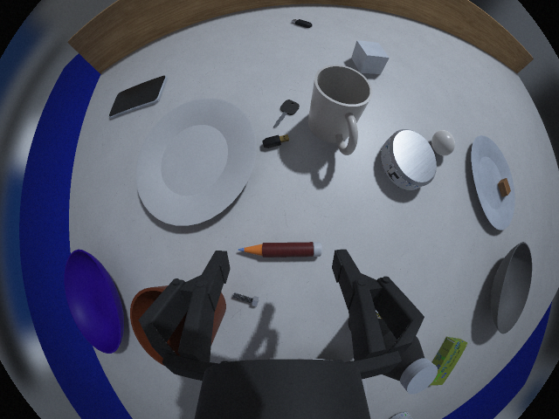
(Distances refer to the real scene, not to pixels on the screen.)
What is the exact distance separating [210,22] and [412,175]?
0.567 m

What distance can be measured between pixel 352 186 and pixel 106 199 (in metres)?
0.416

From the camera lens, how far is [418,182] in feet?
0.692

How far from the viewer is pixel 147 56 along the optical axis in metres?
0.316

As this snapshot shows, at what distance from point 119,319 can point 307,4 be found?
78.2 cm

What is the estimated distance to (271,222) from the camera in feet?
0.811

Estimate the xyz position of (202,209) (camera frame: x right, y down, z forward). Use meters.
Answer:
(-0.099, 0.001, 0.239)

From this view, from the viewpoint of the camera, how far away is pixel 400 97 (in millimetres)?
267

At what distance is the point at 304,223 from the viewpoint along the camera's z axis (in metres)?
0.245

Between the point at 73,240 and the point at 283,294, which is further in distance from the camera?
the point at 73,240

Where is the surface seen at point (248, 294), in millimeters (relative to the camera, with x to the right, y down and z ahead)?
(-40, 109, 236)

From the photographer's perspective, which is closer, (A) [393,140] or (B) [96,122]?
(A) [393,140]

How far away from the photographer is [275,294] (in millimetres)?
235

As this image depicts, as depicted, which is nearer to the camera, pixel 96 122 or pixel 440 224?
pixel 440 224

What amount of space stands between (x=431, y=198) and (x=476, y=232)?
0.137m

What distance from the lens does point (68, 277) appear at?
20.9 cm

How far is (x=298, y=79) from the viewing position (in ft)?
0.907
